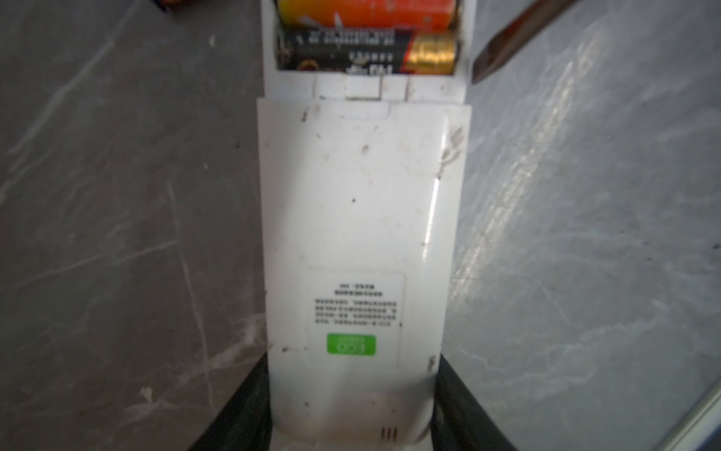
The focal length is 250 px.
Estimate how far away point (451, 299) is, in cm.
9.1
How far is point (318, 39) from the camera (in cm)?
6.4
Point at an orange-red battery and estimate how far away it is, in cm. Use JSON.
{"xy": [419, 14], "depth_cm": 6.2}
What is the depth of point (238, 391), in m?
0.072
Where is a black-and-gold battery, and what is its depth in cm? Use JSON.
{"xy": [351, 50], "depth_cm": 6.4}
